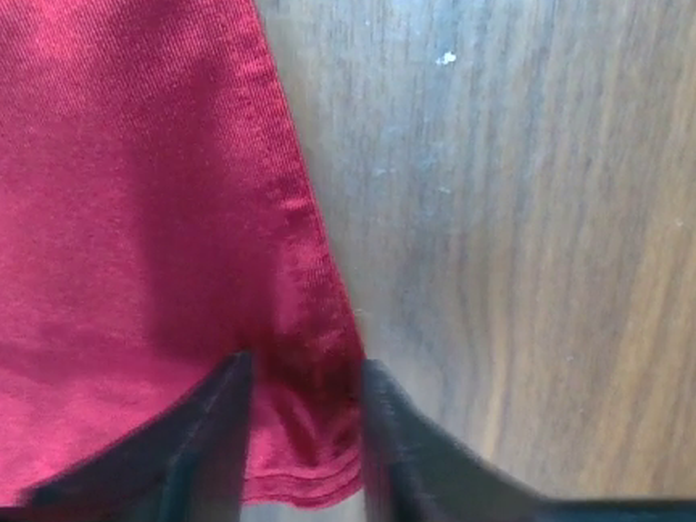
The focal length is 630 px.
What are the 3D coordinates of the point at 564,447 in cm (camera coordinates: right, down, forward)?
(6.2, 5.3, 17.9)

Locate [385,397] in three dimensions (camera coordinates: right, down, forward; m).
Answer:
(0.007, 0.025, 0.115)

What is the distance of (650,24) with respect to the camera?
136 mm

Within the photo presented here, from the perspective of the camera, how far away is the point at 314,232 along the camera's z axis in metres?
0.139

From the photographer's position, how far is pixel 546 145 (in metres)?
0.143

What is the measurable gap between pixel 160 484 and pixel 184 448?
0.52 inches

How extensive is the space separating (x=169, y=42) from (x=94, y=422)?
90mm

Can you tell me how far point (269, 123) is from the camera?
0.419ft

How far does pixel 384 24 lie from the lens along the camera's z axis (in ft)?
0.422

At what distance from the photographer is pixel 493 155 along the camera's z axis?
14.3cm

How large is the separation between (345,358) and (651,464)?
10.4 centimetres

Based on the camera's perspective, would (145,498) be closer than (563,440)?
Yes

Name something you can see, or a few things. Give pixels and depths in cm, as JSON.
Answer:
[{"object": "napkin", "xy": [39, 166], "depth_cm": 12.4}]

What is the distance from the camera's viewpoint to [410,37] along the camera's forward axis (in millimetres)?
130

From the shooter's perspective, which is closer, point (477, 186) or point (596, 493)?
point (477, 186)

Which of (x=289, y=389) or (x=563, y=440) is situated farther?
(x=563, y=440)

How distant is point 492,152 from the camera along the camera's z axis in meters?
0.142

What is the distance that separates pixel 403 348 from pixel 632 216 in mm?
65
